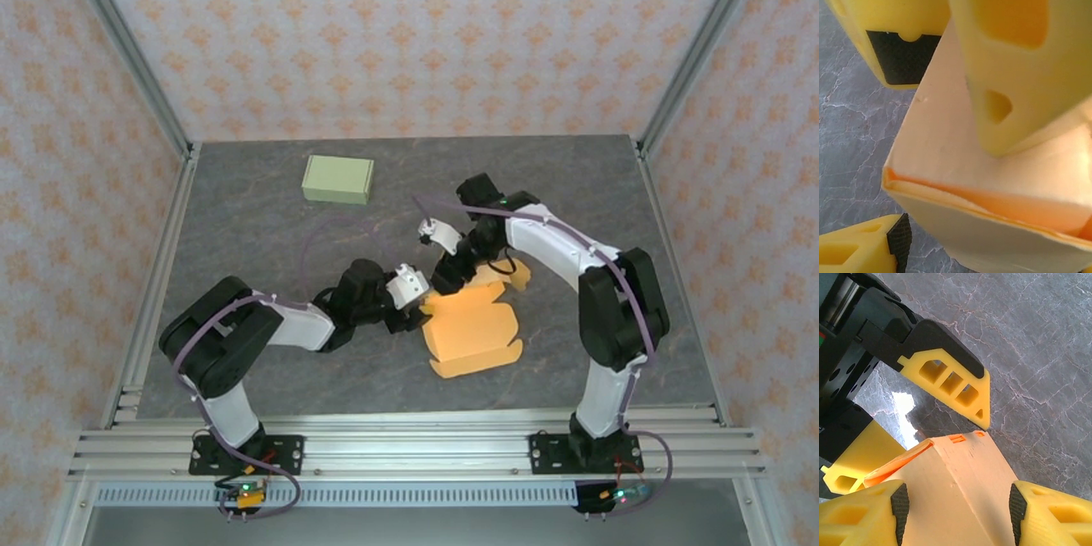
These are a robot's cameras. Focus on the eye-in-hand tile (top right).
Input: Is the orange paper box at (996, 235) within a radius of 90 millimetres around the gripper fingertips? Yes or no?
Output: Yes.
